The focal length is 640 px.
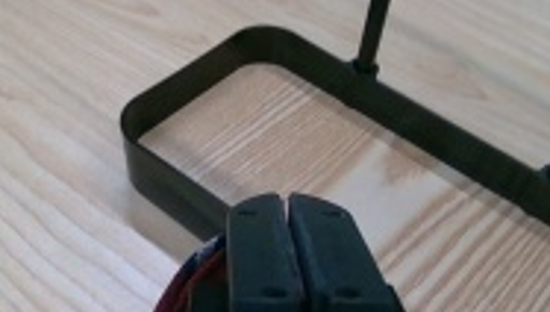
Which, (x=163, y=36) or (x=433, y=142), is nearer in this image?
(x=433, y=142)

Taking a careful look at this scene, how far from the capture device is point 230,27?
0.346m

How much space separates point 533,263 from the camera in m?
0.246

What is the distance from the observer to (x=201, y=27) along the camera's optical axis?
0.344 metres

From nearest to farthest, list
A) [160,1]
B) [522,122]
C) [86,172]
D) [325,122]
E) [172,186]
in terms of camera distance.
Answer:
1. [172,186]
2. [86,172]
3. [325,122]
4. [522,122]
5. [160,1]

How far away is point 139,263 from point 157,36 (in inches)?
5.56

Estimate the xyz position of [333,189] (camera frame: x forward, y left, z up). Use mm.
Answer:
(261, -23, -14)

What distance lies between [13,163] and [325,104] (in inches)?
5.48

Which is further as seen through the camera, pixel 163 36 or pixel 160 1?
pixel 160 1

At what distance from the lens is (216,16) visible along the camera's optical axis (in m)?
0.352

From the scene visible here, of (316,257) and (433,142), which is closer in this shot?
(316,257)

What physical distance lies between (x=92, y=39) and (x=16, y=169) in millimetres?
93

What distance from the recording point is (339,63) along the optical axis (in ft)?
0.940

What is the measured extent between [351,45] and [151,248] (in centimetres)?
16.5

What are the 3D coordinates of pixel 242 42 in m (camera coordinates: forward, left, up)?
(0.298, 0.015, 0.051)

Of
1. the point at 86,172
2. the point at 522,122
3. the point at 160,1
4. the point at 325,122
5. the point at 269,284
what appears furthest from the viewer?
the point at 160,1

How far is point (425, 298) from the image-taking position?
22.9 centimetres

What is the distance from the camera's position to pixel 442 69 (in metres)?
0.340

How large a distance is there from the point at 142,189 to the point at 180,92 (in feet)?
0.157

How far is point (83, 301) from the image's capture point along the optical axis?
223mm

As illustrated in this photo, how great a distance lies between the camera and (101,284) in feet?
0.753

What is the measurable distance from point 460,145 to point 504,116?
6.4 centimetres

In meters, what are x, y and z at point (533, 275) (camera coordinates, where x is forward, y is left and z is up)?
(0.242, -0.097, -0.045)
